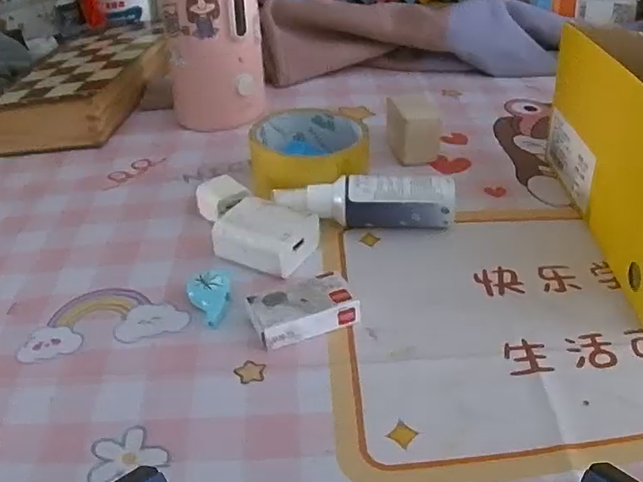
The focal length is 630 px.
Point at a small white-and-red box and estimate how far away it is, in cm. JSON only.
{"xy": [303, 312], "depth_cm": 32.7}
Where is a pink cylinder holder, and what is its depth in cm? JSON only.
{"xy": [214, 35], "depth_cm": 47.4}
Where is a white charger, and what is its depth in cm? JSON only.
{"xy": [265, 236], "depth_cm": 36.1}
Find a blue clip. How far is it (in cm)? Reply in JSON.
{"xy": [210, 295], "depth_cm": 34.5}
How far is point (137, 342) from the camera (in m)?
0.331
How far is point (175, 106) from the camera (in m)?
0.533
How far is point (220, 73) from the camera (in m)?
0.498
